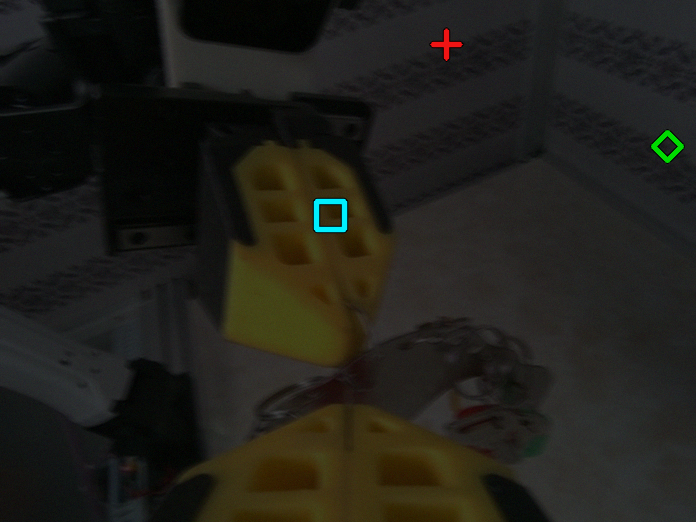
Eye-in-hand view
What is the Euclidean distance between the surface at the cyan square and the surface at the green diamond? about 70cm
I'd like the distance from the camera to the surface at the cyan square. about 13cm
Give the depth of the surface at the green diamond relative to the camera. about 62cm
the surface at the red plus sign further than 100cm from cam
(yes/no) no
